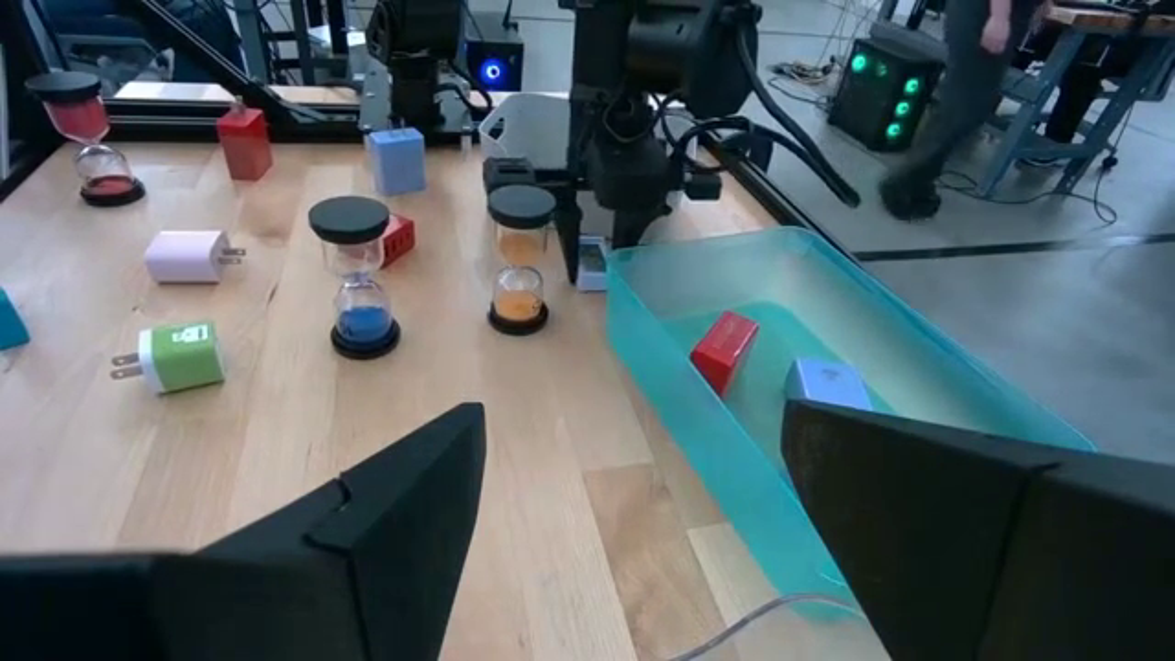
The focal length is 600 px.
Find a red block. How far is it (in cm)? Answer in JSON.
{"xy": [726, 349], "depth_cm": 37.9}
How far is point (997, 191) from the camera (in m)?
2.987
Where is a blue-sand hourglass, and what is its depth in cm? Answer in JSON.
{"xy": [358, 276], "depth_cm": 38.1}
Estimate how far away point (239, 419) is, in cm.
35.2
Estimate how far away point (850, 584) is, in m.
0.087
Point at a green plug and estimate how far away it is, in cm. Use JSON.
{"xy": [180, 355], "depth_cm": 34.9}
